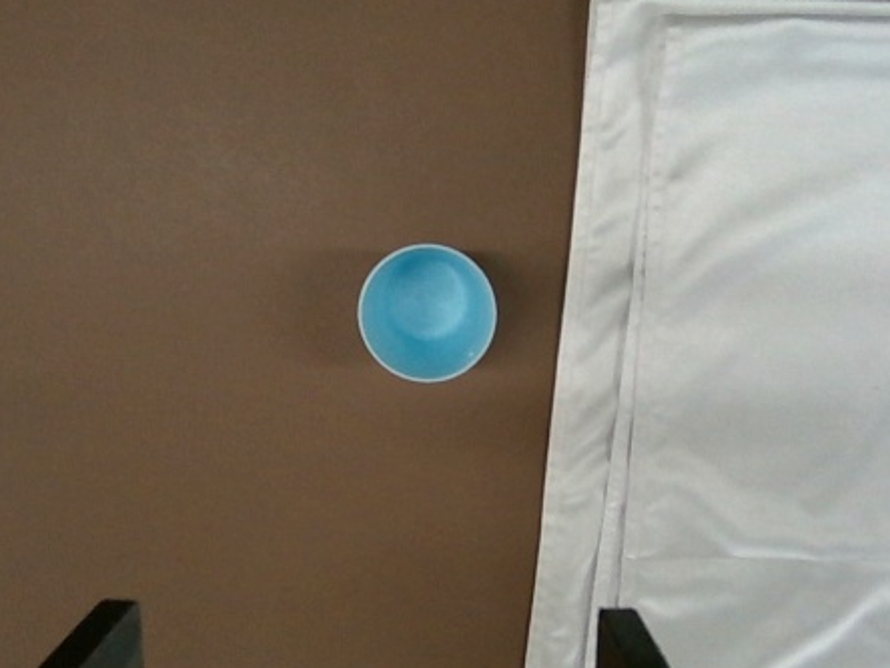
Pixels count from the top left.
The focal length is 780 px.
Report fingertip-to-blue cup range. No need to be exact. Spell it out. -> fourteen inches
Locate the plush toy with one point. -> not in this picture
